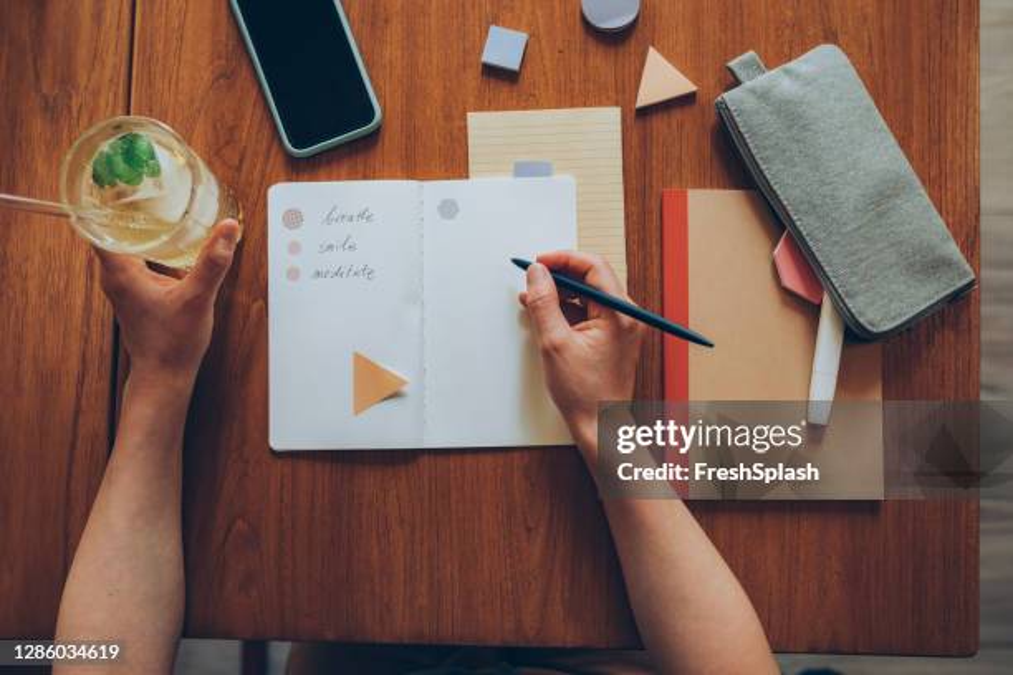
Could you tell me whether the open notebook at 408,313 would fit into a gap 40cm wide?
Yep.
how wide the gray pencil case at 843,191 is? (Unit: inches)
3.5in.
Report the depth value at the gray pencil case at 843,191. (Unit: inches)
22.9in.
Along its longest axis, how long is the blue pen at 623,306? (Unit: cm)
14.1cm.
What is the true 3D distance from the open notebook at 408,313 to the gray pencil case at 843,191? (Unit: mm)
296mm.
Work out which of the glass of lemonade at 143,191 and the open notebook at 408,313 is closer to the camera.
The glass of lemonade.
